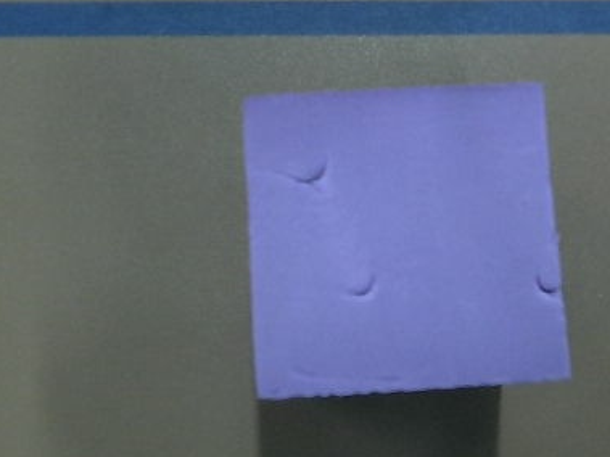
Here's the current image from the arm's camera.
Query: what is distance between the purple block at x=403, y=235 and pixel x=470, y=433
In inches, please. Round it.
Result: 3
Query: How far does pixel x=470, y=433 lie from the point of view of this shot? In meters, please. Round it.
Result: 0.20
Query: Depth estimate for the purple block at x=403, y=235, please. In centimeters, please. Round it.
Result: 15
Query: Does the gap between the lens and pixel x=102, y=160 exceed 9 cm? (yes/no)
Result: Yes.
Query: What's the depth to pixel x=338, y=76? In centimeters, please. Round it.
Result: 21
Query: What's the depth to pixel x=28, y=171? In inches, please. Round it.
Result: 8
